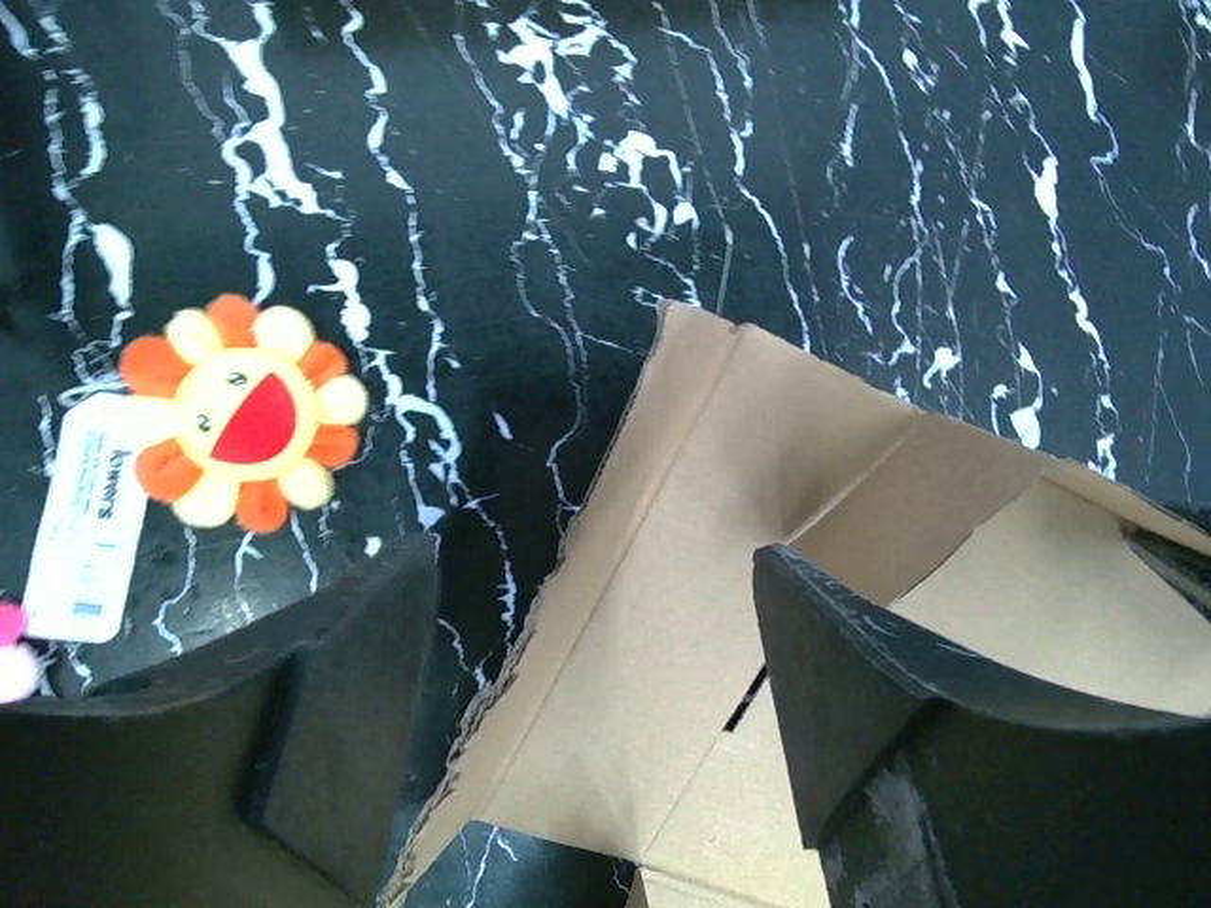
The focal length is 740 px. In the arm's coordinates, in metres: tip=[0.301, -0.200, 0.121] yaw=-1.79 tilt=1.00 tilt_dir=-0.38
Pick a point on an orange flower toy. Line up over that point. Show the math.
Orange flower toy: pixel (246, 405)
Spot straight below the gripper: (521, 551)
Error right in the picture ≈ -0.086 m
Error up in the picture ≈ 0.042 m
Picture right, in the arm's axes = (cos(yaw), sin(yaw)) = (cos(-1.79), sin(-1.79)) = (-0.217, -0.976)
Picture up, in the arm's axes = (-sin(yaw), cos(yaw)) = (0.976, -0.217)
Move = error right × picture right + error up × picture up = -0.086 × (-0.217, -0.976) + 0.042 × (0.976, -0.217) = (0.060, 0.075) m
Goal = tip + move = (0.301, -0.200) + (0.060, 0.075) = (0.361, -0.125) m
Length of the move = √(0.060² + 0.075²) = 0.096 m
Lined up before the move (within 0.02 m)? 0.096 ≥ 0.02, so no
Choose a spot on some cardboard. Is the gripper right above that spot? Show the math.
Cardboard: pixel (629, 736)
Spot straight below the gripper: (521, 551)
Error right in the picture ≈ 0.039 m
Error up in the picture ≈ -0.063 m
Picture right, in the arm's axes = (cos(yaw), sin(yaw)) = (cos(-1.79), sin(-1.79)) = (-0.217, -0.976)
Picture up, in the arm's axes = (-sin(yaw), cos(yaw)) = (0.976, -0.217)
Move = error right × picture right + error up × picture up = 0.039 × (-0.217, -0.976) + (-0.063) × (0.976, -0.217) = (-0.070, -0.024) m
Goal = tip + move = (0.301, -0.200) + (-0.070, -0.024) = (0.231, -0.224) m
Length of the move = √((-0.070)² + (-0.024)²) = 0.074 m
Lined up (within 0.02 m)? 0.074 ≥ 0.02, so no
